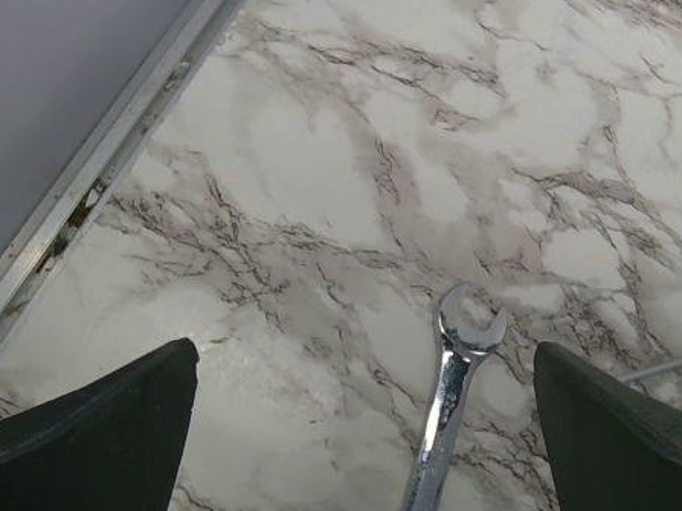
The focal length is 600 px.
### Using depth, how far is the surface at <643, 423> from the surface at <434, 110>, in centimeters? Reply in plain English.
The 3D distance between the surface at <643, 423> and the surface at <434, 110> comes to 32.0 cm.

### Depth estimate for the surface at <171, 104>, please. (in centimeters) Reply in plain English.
Seen from the camera, the surface at <171, 104> lies at a depth of 36.4 cm.

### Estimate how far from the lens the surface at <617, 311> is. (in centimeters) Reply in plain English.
From the lens, the surface at <617, 311> is about 36.4 cm away.

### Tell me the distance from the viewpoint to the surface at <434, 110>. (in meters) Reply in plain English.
The surface at <434, 110> appears at a camera distance of 0.384 m.

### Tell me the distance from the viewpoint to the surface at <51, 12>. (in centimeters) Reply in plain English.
In this image, the depth of the surface at <51, 12> is roughly 29.6 cm.

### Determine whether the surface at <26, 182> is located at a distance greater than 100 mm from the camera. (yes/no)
Yes.

